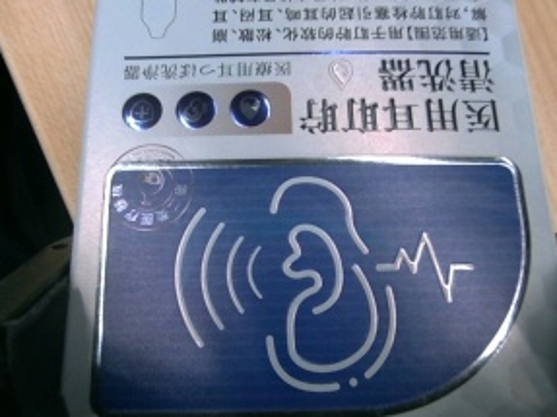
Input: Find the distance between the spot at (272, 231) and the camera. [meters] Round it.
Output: approximately 0.07 m
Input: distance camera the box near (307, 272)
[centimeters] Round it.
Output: approximately 7 cm
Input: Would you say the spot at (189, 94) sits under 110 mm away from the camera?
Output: yep
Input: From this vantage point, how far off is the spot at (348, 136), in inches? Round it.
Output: approximately 3 in
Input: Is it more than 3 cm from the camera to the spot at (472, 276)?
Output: yep
